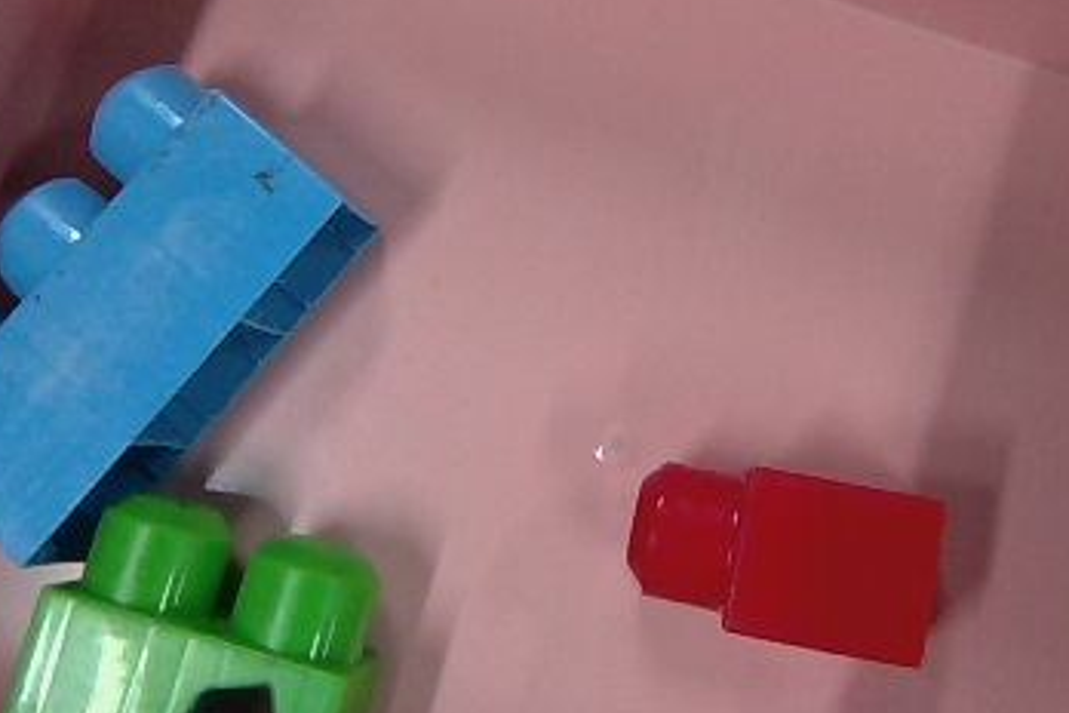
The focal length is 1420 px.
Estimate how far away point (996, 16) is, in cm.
30.0
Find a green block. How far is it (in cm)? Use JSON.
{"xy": [124, 643], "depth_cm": 27.3}
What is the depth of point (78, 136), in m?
0.32
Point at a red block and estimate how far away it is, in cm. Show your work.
Pixel: (815, 563)
Edges: (632, 525), (937, 586)
Apparent size = sqrt((937 - 632)^2 + (586 - 525)^2) = 311 px
Real size ≈ 5.9 cm
Depth = focal length * real size / apparent size = 1420 * 5.9 / 311 = 26.9 cm
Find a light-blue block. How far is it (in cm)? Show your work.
Pixel: (167, 290)
Edges: (0, 221), (220, 413)
Apparent size = sqrt((220 - 0)^2 + (413 - 221)^2) = 292 px
Real size ≈ 6.1 cm
Depth = focal length * real size / apparent size = 1420 * 6.1 / 292 = 29.7 cm
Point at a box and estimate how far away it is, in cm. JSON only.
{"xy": [815, 87], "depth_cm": 31.8}
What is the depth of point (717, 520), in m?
0.27
